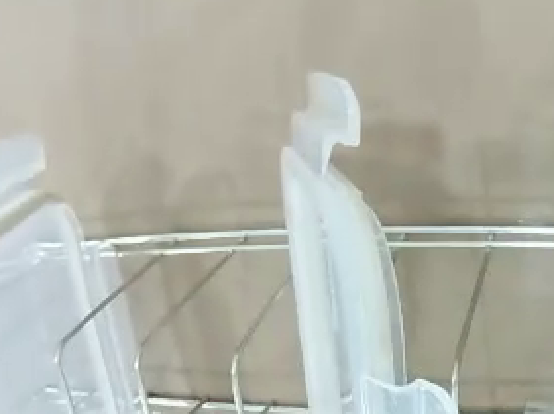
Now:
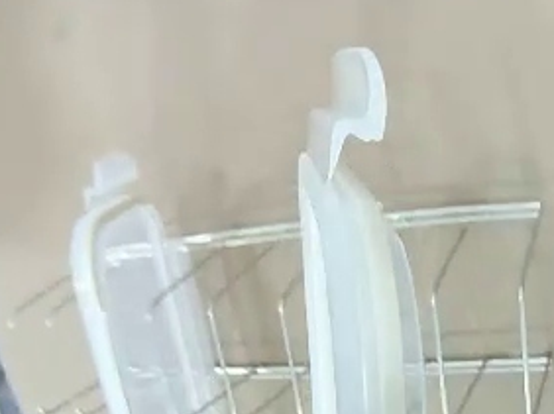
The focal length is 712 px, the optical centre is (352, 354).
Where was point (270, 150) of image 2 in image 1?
[228, 134]
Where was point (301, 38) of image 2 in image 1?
out of view
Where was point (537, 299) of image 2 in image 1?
out of view
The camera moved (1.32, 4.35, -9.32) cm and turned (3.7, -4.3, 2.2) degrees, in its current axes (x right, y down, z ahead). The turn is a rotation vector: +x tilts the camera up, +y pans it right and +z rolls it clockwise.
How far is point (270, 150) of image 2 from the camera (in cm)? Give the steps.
Match in image 1: (228, 134)
Lens distortion: too large to triangulate
Depth by eye ≈ 40.0 cm
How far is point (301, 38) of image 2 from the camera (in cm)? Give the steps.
Match in image 1: out of view, so can't triangulate
Depth by eye ≈ 36.3 cm
